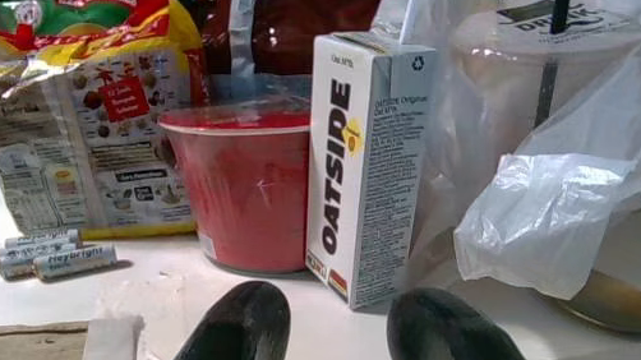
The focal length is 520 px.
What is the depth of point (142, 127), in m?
0.316
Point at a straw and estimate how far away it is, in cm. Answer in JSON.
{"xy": [563, 0], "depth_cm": 20.4}
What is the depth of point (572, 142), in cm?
15.7
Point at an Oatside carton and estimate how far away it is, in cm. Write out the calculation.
Position in the image: (365, 164)
Edges: (354, 309), (377, 35)
Size in pixels = sqrt((377 - 354)**2 + (309 - 35)**2) = 275 px
Physical size ~ 12.2 cm
Depth = focal length * physical size / size in pixels = 520 * 12.2 / 275 = 23.1 cm
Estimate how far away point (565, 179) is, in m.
0.150
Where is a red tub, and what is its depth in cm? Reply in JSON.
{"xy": [247, 184], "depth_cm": 26.0}
